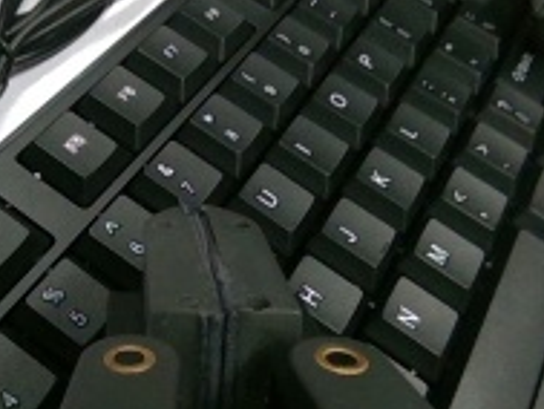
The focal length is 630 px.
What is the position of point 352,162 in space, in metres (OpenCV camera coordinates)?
(0.018, -0.010, 0.158)

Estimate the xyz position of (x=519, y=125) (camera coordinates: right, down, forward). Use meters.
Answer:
(0.063, -0.021, 0.182)

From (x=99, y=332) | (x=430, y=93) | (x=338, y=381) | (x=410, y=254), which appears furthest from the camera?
(x=430, y=93)

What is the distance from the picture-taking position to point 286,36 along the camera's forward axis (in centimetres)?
17.0

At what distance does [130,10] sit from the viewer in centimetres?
18.7

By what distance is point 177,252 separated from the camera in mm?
90

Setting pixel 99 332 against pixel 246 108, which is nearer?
pixel 99 332

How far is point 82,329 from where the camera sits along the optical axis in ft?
0.357

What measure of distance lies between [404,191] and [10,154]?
0.090 metres

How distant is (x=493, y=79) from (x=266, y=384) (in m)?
0.145

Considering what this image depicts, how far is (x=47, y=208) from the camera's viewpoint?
0.123 m

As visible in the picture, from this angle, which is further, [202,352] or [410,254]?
[410,254]

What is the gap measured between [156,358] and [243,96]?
98mm

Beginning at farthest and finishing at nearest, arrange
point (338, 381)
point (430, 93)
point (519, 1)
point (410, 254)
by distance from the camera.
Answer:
point (519, 1)
point (430, 93)
point (410, 254)
point (338, 381)

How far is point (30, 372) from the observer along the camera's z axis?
0.102 m

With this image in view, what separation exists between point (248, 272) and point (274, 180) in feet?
0.189

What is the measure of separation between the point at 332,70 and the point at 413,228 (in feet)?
0.152

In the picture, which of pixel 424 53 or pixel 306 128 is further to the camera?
pixel 424 53

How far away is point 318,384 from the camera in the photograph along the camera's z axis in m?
0.067

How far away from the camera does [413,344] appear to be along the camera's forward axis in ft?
0.437

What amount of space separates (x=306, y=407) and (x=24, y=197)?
8.2 centimetres

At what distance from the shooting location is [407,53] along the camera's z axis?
0.600 ft

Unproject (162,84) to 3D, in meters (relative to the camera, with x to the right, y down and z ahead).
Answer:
(-0.027, -0.029, 0.149)
